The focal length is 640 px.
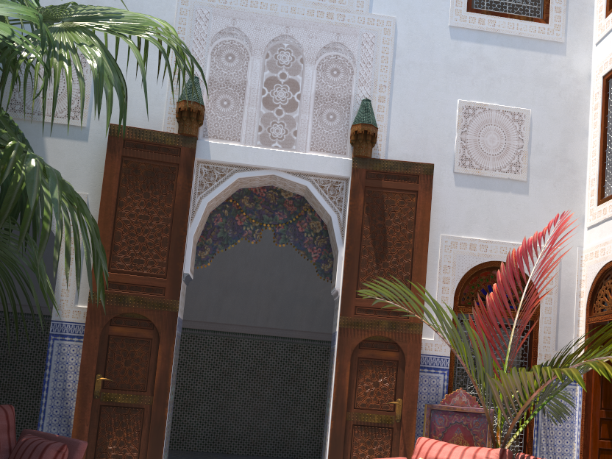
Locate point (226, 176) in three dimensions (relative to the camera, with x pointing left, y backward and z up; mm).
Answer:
(553, -4601, 357)

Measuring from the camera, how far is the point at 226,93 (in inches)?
186

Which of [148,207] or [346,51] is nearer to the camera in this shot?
[148,207]

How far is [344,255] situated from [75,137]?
1998mm

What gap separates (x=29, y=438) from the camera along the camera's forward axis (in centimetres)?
313

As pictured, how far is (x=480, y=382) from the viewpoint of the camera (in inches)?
142

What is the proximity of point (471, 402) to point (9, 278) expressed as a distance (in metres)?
3.19

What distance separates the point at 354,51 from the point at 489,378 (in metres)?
2.74

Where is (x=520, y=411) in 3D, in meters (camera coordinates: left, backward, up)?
(-1.11, -3.19, -0.93)

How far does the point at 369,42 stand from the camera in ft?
16.1

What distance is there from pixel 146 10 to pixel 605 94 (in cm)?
332

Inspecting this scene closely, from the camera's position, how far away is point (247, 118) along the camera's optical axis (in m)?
4.70

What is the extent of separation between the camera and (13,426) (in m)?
3.31

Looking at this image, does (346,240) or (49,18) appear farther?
(346,240)

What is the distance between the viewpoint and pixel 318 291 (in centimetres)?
725

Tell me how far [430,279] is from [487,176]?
88 cm

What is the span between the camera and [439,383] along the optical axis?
4.38 m

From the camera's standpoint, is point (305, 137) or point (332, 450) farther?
point (305, 137)

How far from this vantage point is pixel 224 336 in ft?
23.2

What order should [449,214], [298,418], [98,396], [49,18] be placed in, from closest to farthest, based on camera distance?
[49,18] → [98,396] → [449,214] → [298,418]

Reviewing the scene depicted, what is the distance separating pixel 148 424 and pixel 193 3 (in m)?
2.94

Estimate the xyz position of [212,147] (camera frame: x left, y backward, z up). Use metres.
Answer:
(0.64, -4.61, 0.56)

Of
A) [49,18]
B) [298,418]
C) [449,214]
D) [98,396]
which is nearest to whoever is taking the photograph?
[49,18]
